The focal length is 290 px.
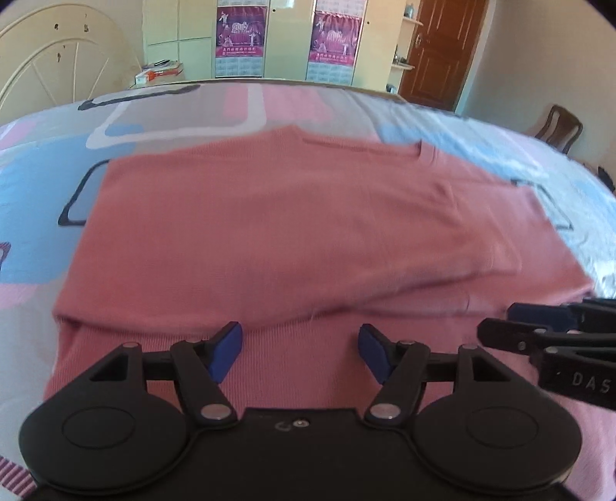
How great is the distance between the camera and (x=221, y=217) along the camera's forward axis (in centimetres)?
21.4

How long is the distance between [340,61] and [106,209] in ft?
8.213

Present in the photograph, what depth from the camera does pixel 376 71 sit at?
6.925 ft

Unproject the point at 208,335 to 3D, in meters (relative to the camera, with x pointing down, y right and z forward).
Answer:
(0.041, -0.053, 0.153)

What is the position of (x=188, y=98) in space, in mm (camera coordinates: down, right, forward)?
(-268, -187, 392)

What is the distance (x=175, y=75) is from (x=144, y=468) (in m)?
2.482

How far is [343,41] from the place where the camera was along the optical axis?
6.125 ft

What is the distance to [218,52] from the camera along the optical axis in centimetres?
180.9

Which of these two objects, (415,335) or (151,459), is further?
(415,335)

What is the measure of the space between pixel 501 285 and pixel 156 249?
0.276m

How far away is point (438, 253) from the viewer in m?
0.210

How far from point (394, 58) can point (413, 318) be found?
303.2 centimetres

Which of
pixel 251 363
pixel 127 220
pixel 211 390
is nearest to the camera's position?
pixel 211 390

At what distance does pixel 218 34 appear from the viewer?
1692 mm

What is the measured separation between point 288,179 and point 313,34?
2350mm

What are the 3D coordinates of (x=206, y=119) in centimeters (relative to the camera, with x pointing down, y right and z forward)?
(-19.2, -12.8, 34.0)

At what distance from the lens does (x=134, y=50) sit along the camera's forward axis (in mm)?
1449

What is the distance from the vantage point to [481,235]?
236mm

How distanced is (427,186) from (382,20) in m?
2.480

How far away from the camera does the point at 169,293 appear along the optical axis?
0.540ft

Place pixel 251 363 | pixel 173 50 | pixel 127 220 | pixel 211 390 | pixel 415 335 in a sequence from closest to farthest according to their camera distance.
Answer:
pixel 211 390 < pixel 251 363 < pixel 415 335 < pixel 127 220 < pixel 173 50

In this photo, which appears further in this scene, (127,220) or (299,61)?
(299,61)

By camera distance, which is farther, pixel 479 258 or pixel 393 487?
pixel 479 258
